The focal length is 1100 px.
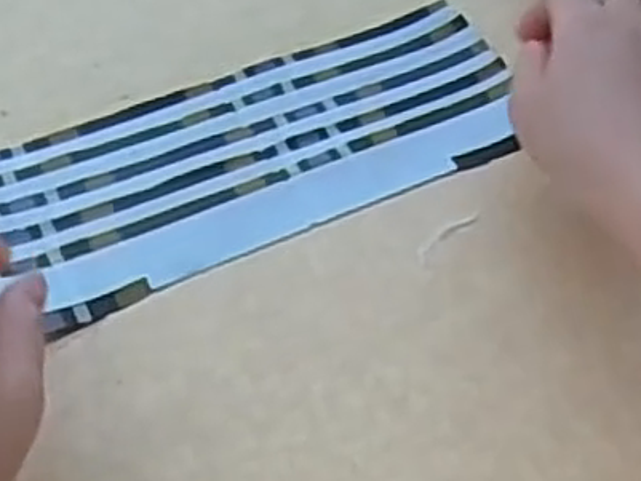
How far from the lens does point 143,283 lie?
1.445 feet

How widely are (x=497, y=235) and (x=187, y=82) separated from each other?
0.161 m

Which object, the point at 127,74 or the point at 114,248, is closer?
the point at 114,248

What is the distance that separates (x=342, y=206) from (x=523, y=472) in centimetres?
13.5

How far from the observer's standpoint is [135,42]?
0.528 metres

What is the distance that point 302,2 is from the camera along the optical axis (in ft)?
1.813

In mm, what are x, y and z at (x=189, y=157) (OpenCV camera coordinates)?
(-58, -37, 486)

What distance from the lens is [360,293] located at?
445 millimetres

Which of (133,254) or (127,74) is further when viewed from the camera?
(127,74)

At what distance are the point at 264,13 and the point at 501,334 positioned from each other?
209 millimetres

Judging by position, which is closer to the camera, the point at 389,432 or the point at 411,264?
the point at 389,432

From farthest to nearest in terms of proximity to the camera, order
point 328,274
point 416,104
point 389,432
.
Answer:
point 416,104
point 328,274
point 389,432

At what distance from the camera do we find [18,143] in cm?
48.4

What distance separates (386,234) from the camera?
465 millimetres

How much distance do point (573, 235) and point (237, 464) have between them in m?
0.176

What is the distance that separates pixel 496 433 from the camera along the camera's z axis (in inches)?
16.13

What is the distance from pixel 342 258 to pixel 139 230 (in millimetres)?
85

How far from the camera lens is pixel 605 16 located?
0.434 m

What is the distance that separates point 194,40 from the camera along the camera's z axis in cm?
52.9

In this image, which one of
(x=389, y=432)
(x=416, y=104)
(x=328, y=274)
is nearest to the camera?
(x=389, y=432)

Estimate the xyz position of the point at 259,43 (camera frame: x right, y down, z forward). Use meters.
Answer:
(-0.030, -0.096, 0.531)

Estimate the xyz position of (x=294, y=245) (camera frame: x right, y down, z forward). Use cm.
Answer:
(-1.1, 0.2, 45.7)

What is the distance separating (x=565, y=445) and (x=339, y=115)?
182mm
